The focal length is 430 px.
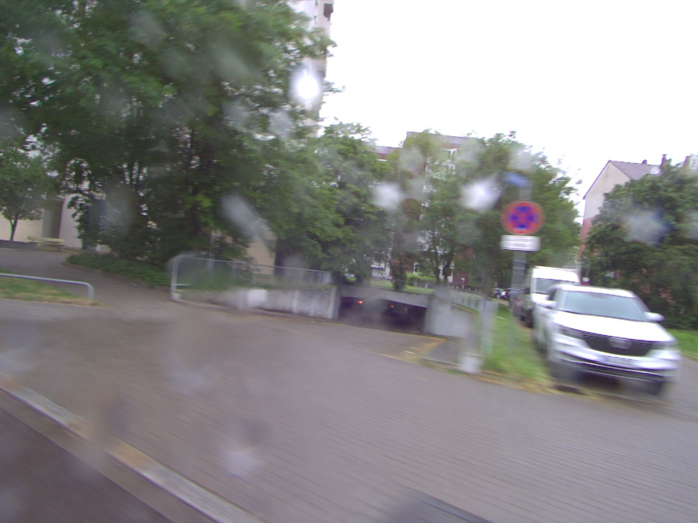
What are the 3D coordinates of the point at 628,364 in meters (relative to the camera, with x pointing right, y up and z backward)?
(4.50, -1.60, -6.93)

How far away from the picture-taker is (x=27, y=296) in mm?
9335

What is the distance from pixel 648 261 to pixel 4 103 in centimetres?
3635

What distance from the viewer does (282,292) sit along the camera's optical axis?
58.0 ft

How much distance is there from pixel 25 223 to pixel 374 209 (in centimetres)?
2438

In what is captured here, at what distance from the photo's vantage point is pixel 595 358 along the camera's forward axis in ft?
23.4

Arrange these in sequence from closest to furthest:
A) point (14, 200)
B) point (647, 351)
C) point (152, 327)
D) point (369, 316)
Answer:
point (647, 351) < point (152, 327) < point (14, 200) < point (369, 316)

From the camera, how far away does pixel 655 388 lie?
7.37 m

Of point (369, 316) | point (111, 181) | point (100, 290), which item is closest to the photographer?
point (100, 290)

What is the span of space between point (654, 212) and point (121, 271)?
36.2 m

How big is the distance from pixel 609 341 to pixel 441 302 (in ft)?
67.2

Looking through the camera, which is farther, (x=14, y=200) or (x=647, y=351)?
(x=14, y=200)

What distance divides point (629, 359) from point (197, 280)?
1088 cm

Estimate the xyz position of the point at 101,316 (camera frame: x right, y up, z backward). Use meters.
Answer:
(-4.90, -1.05, -8.46)

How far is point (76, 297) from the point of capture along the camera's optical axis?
9.76 meters

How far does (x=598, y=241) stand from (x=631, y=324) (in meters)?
33.1

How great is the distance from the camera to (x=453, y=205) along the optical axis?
2956cm

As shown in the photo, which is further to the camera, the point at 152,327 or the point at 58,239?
the point at 58,239

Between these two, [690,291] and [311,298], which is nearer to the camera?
[311,298]

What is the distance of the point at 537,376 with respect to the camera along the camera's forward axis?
6942mm

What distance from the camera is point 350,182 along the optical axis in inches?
1166

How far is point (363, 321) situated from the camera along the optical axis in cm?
3800

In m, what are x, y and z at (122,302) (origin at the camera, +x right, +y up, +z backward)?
(-5.61, -0.99, -10.57)
